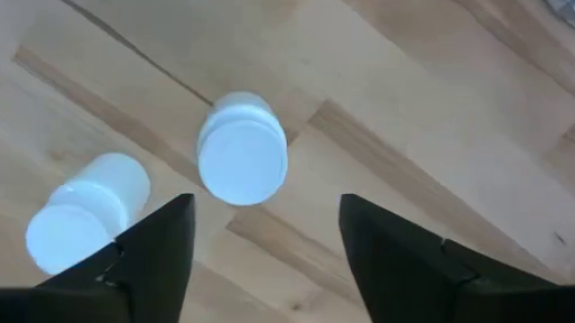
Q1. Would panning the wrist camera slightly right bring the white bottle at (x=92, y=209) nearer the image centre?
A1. No.

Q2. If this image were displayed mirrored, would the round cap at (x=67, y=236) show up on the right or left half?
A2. Right.

